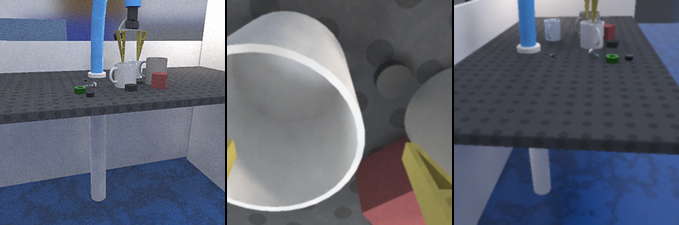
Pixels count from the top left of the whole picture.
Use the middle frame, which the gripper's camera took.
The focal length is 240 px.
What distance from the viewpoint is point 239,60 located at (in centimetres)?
17.6

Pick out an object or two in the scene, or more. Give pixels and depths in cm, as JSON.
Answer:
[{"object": "mug", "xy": [265, 113], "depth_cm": 19.9}, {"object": "cube", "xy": [390, 196], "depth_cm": 18.5}]

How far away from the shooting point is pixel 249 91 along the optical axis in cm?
18.8

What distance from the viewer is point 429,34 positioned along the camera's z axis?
181 millimetres

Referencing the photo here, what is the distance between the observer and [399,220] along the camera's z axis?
0.194 meters

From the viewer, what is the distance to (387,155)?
219mm

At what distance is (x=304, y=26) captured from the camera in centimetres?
13.4

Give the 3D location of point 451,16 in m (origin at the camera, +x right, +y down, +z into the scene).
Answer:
(0.077, -0.066, 0.177)

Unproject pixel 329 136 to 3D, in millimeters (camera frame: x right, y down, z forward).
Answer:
(-8, 16, 166)

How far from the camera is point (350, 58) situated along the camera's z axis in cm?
18.6

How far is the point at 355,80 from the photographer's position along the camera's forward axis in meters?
0.195
